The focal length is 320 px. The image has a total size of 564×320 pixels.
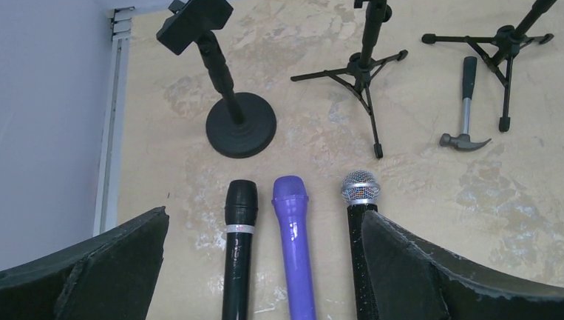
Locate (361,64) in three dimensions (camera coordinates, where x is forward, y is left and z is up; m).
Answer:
(0.430, -0.107, 0.129)

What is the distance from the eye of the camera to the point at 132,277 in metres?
0.108

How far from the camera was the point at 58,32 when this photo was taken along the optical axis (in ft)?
1.627

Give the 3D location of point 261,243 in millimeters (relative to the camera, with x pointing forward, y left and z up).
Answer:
(432, 28, -113)

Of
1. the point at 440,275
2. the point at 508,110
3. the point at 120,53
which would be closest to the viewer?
the point at 440,275

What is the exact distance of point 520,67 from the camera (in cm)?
50.0

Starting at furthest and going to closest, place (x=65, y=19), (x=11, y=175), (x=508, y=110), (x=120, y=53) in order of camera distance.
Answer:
(x=120, y=53)
(x=65, y=19)
(x=508, y=110)
(x=11, y=175)

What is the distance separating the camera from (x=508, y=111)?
45.5 cm

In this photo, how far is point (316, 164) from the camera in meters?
0.468

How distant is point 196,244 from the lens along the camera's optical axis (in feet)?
1.439

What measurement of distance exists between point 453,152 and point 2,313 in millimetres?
501

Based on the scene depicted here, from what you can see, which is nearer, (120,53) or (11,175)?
(11,175)

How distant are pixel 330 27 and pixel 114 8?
1.421 feet

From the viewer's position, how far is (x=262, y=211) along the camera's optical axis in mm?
449

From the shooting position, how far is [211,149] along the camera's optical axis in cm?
49.1

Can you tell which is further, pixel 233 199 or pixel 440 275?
pixel 233 199

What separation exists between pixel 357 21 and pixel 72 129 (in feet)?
1.659

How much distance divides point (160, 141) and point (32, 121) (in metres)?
0.165

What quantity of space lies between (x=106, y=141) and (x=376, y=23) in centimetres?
45.6

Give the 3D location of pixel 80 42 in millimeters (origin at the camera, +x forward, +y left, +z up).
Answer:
(543, 348, 202)

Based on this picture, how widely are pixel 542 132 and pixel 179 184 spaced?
1.772 ft

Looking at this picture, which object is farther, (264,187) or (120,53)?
(120,53)

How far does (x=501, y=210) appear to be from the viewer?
42.3 cm
